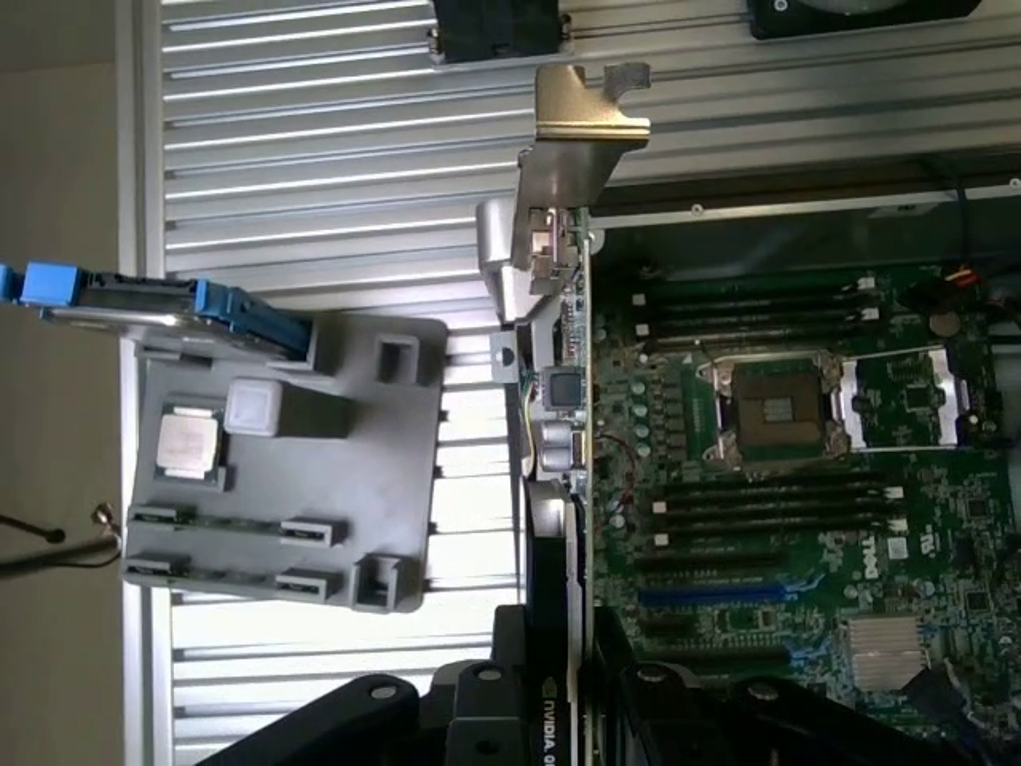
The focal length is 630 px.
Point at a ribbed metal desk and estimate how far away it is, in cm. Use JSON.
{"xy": [318, 144], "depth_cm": 47.4}
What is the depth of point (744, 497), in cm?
41.1
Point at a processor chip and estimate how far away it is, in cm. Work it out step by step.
Pixel: (187, 441)
Edges: (185, 479), (192, 408)
Apparent span = sqrt((192 - 185)**2 + (479 - 408)**2) = 71 px
Actual span ~ 5.1 cm
Distance = focal length * actual span / apparent span = 630 * 5.1 / 71 = 45.3 cm
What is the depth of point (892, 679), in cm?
39.1
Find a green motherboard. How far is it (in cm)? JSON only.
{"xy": [830, 543], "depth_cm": 40.6}
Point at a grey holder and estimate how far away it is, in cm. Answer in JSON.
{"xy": [345, 527], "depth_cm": 44.4}
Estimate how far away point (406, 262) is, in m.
0.46
